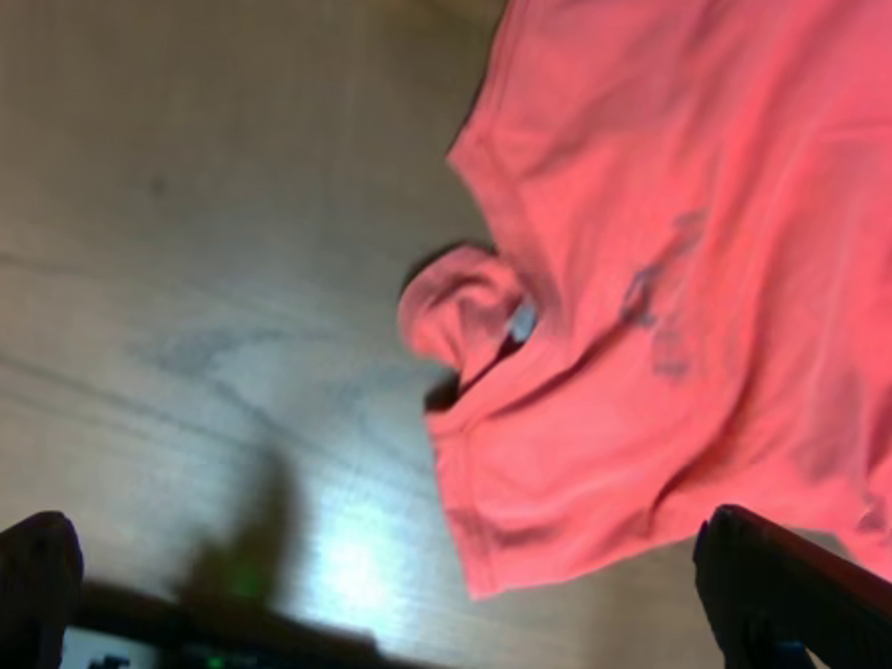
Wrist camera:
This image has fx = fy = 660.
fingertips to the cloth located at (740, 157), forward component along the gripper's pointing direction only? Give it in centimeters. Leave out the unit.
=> 29.5
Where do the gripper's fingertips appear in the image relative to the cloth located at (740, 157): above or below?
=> below
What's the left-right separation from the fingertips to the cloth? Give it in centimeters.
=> right by 19.6
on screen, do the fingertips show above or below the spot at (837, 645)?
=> above
